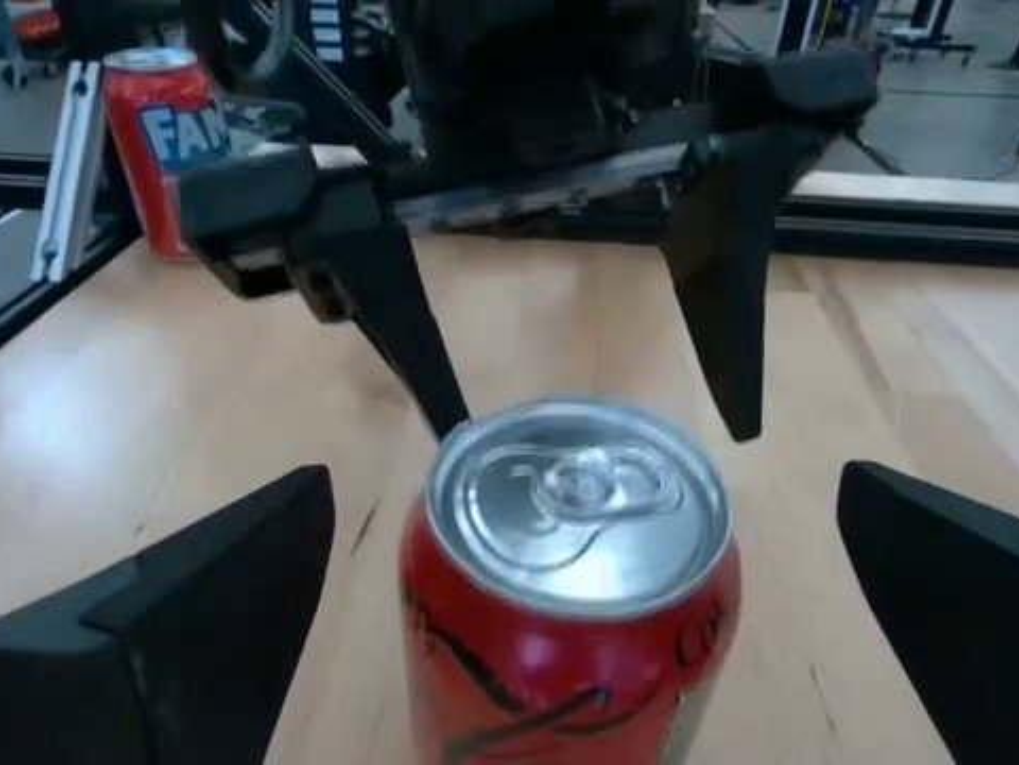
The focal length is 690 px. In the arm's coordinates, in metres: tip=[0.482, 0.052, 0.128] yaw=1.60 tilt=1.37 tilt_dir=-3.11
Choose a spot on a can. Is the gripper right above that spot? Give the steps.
Can: pixel (574, 585)
Spot straight below the gripper: (578, 530)
Offset right in the image: about 0.000 m
Offset up in the image: about -0.010 m
Image right, in the arm's axes = (cos(yaw), sin(yaw)) = (cos(1.60), sin(1.60)) = (-0.029, 1.000)
Image up, in the arm's axes = (-sin(yaw), cos(yaw)) = (-1.000, -0.029)
Move = offset right * image right + offset up * image up = 0.000 * (-0.029, 1.000) + (-0.010) * (-1.000, -0.029) = (0.010, 0.000) m
Target = tip + move = (0.482, 0.052) + (0.010, 0.000) = (0.492, 0.052) m
Distance to move = sqrt(0.010^2 + 0.000^2) = 0.010 m
Lined up (within 0.02 m)? 0.010 < 0.02, so yes
